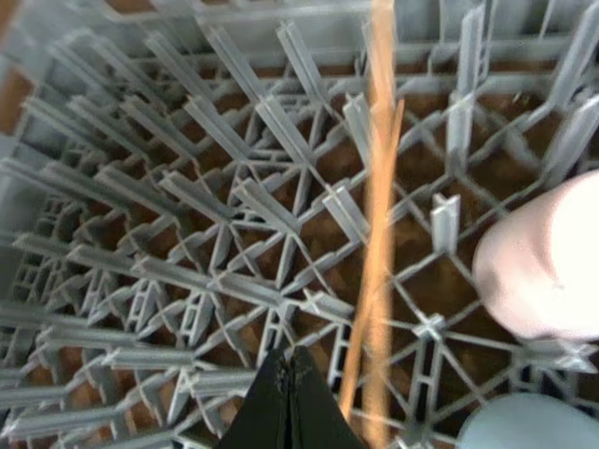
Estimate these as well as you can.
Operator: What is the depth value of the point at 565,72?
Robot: 9.6 inches
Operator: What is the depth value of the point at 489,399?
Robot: 8.7 inches
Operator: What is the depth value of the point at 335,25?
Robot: 12.0 inches
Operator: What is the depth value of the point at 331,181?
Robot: 11.9 inches
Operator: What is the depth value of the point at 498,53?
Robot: 11.3 inches
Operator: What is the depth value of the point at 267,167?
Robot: 12.5 inches
